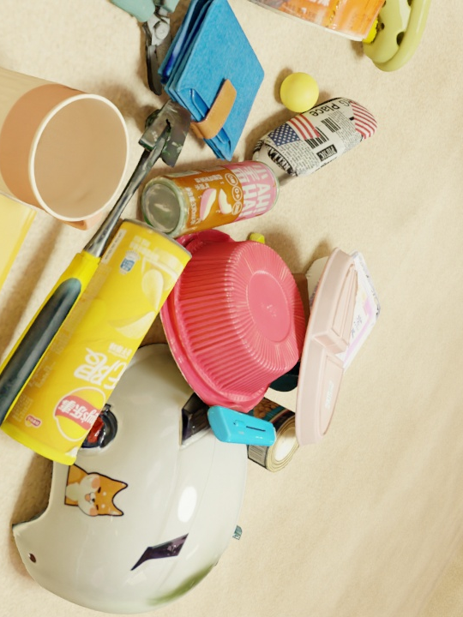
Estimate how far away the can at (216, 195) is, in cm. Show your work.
Opposite edges: (140, 214), (277, 180)
Actual size ≈ 13.5 cm
Size in pixels = √((277 − 140)² + (214 − 180)²) = 141 px
Focal length ≈ 790 px
Depth = focal length × actual size ÷ size in pixels = 790 × 13.5 ÷ 141 = 75.6 cm
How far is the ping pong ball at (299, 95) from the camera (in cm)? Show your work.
Opposite edges: (299, 72), (299, 113)
Actual size ≈ 4.3 cm
Size in pixels = 113 − 72 = 41 px
Depth = focal length × actual size ÷ size in pixels = 790 × 4.3 ÷ 41 = 82.9 cm
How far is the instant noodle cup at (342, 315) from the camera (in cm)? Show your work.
Opposite edges: (342, 251), (342, 368)
Actual size ≈ 15.7 cm
Size in pixels = 368 − 251 = 117 px
Depth = focal length × actual size ÷ size in pixels = 790 × 15.7 ÷ 117 = 106.0 cm
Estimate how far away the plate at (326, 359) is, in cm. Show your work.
Opposite edges: (342, 250), (308, 444)
Actual size ≈ 22.4 cm
Size in pixels = √((342 − 308)² + (444 − 250)²) = 197 px
Depth = focal length × actual size ÷ size in pixels = 790 × 22.4 ÷ 197 = 89.8 cm
